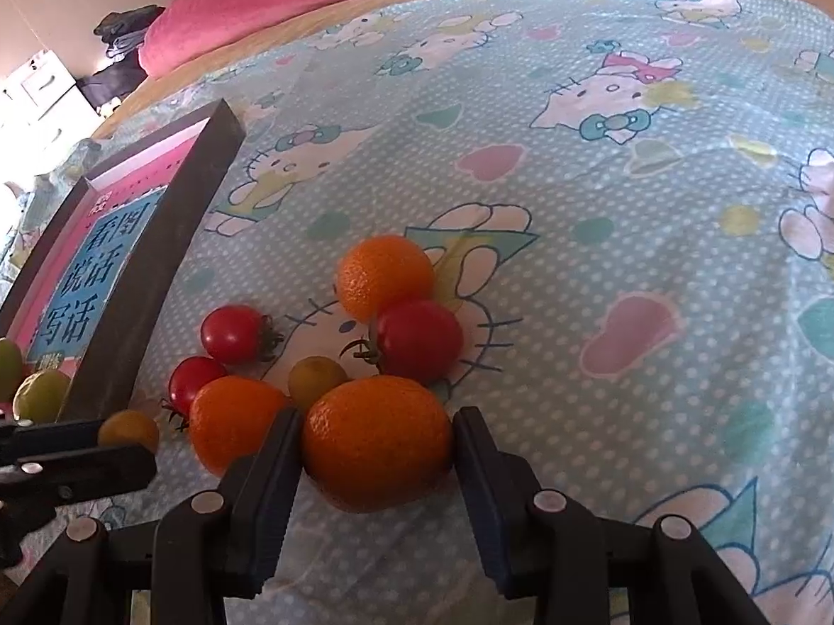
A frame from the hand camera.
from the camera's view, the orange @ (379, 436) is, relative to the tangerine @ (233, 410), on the right.
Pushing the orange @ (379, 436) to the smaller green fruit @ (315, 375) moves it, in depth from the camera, farther
